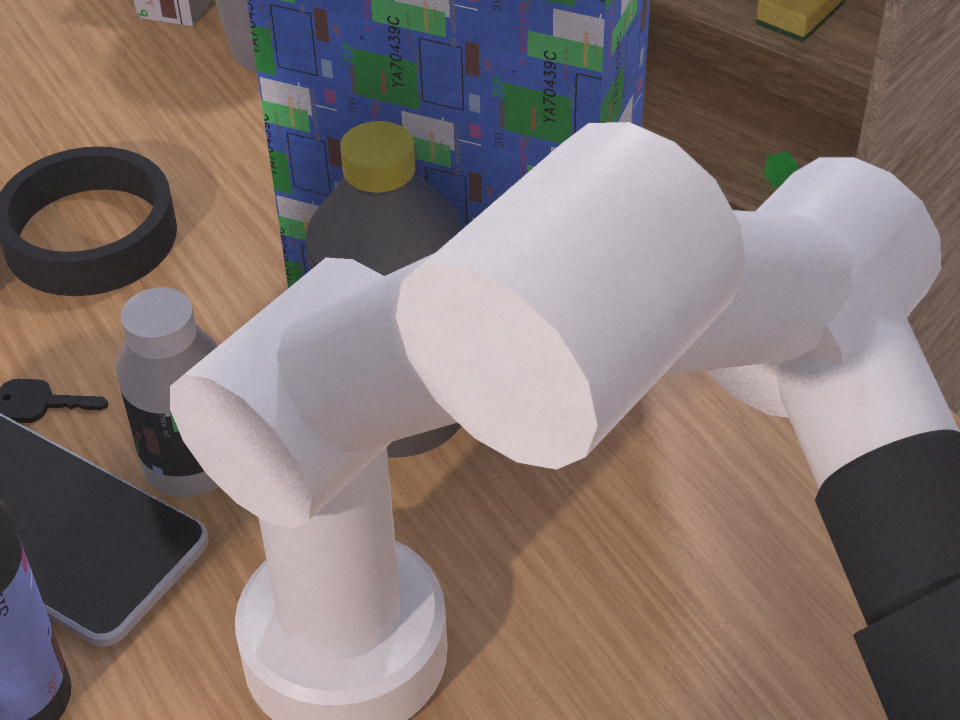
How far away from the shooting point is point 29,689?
0.635 metres

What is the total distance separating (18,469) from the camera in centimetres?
74.3

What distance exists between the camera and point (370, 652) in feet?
2.101

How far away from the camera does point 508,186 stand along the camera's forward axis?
708 millimetres

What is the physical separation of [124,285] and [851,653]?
0.406m

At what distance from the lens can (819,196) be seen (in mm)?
559

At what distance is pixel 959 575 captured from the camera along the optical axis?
503 millimetres

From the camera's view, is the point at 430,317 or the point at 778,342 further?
the point at 778,342

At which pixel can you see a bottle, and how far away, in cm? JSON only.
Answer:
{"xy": [148, 381], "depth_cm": 69.0}

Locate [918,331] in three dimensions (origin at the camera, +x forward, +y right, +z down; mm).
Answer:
(1652, 445, -29)

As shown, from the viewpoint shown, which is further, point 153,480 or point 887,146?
point 887,146

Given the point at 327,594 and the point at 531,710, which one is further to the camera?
the point at 531,710

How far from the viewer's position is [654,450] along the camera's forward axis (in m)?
0.755

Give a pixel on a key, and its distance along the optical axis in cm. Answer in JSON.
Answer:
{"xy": [38, 399], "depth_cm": 77.9}

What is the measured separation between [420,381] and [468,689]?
244mm

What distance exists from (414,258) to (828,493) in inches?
8.58

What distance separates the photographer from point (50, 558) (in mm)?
708

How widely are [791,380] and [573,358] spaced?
0.589ft

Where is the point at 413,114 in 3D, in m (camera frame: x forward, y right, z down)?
(0.700, -0.029, -0.106)
